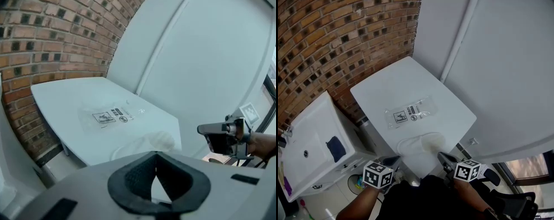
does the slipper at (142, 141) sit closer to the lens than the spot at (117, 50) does Yes.
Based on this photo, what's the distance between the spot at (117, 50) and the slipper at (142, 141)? About 85.3 cm.
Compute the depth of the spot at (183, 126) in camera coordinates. It's about 70.9 cm away.
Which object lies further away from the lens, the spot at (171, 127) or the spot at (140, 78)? My answer is the spot at (140, 78).
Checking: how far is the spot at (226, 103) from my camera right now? Roughly 47.8 cm from the viewpoint.
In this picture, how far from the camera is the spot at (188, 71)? 56.5 cm.
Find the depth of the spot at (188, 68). That's 55.6 cm.
